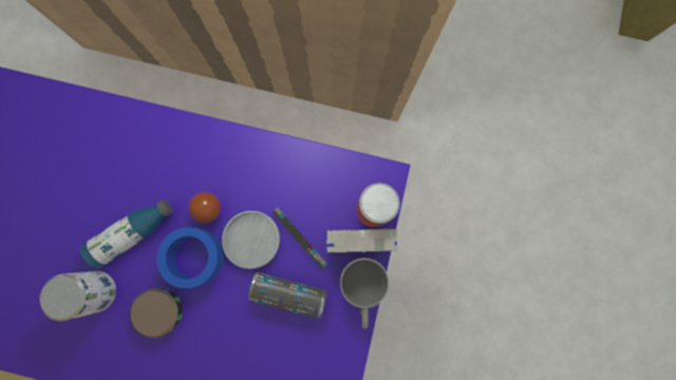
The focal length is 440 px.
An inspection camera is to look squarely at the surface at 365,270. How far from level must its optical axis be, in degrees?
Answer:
90
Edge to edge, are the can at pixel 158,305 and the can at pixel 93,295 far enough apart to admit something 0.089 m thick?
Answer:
No
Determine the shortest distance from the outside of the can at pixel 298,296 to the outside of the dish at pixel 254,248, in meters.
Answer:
0.009
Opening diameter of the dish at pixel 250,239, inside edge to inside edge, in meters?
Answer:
0.099
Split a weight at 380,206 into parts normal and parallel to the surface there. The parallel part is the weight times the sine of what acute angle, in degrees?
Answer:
0
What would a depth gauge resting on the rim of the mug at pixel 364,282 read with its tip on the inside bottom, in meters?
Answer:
0.069
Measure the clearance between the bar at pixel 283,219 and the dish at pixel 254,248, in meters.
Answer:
0.009
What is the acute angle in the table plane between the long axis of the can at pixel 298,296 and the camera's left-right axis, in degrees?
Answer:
14
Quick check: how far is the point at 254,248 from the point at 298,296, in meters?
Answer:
0.131
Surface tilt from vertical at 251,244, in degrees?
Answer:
90
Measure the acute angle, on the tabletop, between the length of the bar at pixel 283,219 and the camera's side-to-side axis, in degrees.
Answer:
49
